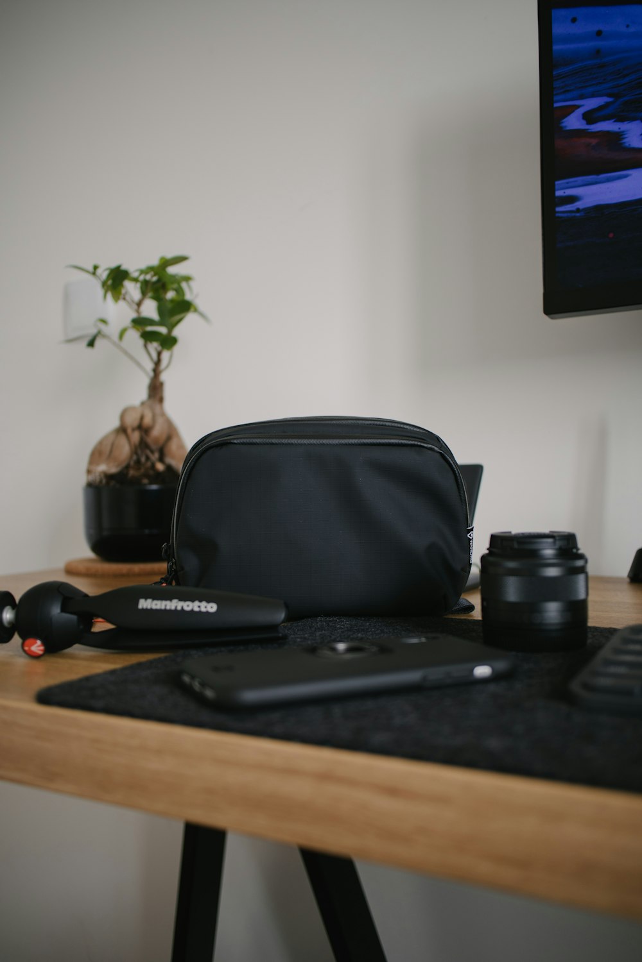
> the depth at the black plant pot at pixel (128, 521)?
0.971 m
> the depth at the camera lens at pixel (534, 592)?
0.526 m
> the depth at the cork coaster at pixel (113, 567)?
0.948 m
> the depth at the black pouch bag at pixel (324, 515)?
0.647 m
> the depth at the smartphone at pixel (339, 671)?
0.459 m
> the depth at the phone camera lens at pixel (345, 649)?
0.499 m
